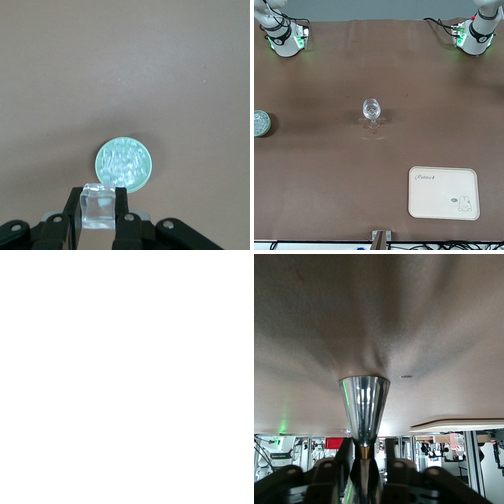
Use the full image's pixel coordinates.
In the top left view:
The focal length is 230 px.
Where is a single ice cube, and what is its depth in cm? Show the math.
Location: (98, 206)
Endpoints: (97, 228), (98, 183)
Size in pixels = sqrt((98 - 97)^2 + (228 - 183)^2) = 45 px
True size ≈ 2.9 cm
Distance = focal length * true size / size in pixels = 230 * 2.9 / 45 = 14.8 cm
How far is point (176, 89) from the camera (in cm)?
57.4
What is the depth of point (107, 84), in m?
0.573
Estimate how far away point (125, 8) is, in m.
0.555
